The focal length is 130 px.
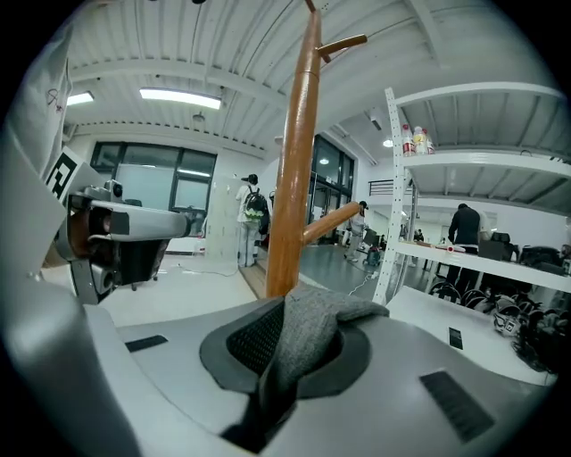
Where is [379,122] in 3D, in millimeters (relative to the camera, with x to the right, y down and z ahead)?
(2961, -3501, 3173)

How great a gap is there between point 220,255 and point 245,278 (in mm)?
1041

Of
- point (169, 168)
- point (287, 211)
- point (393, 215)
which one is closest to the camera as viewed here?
point (287, 211)

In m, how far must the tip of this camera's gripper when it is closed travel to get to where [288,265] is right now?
0.028

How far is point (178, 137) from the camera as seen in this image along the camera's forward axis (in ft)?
6.993

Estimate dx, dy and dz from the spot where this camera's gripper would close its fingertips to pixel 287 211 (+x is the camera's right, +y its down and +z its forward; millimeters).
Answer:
(7, -70, 11)

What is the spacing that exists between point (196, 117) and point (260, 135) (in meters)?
1.352

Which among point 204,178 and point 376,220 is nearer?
point 204,178

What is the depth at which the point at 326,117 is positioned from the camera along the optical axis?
1.529 metres

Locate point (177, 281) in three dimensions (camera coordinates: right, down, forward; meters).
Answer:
(-1.608, 0.736, 1.568)

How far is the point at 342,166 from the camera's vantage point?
5.116m

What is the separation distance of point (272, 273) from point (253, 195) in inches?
84.83

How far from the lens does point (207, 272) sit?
2.067 meters

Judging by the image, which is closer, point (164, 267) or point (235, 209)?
point (164, 267)

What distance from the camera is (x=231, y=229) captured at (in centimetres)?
277.0

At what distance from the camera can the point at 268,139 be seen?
2.637 metres

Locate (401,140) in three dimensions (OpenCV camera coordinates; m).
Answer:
(0.567, -0.454, 0.484)

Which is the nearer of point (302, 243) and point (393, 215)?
point (302, 243)

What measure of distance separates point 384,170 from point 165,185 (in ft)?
25.927

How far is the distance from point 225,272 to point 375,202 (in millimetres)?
6523

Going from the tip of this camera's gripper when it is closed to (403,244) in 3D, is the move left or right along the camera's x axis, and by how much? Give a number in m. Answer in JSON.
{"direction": "right", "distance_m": 0.516}

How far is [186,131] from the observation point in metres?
2.173

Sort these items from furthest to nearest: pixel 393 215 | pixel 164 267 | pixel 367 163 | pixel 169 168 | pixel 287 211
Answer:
pixel 367 163 > pixel 169 168 > pixel 164 267 > pixel 393 215 > pixel 287 211

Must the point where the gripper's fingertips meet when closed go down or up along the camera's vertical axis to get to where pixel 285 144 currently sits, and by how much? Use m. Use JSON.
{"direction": "up", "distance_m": 0.131}

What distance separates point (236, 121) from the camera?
6.796 ft

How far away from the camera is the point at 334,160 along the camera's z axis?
4854mm

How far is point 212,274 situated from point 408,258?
2.545 metres
